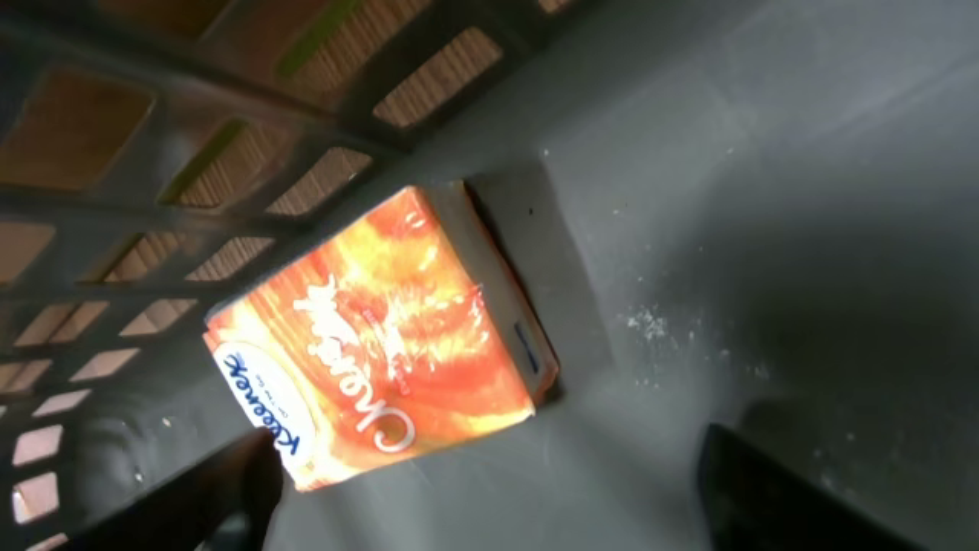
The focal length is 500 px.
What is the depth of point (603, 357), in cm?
11.4
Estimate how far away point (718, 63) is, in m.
0.097
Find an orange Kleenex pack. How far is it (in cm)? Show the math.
Location: (377, 337)
Endpoints: (324, 242), (436, 449)
Apparent size = sqrt((436 - 324)^2 + (449 - 242)^2) = 235 px
Physical size: about 4.6 cm
Distance from the camera = focal length * physical size / apparent size = 500 * 4.6 / 235 = 9.8 cm
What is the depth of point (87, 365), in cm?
15.4
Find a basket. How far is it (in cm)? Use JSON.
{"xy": [796, 182], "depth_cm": 9.4}
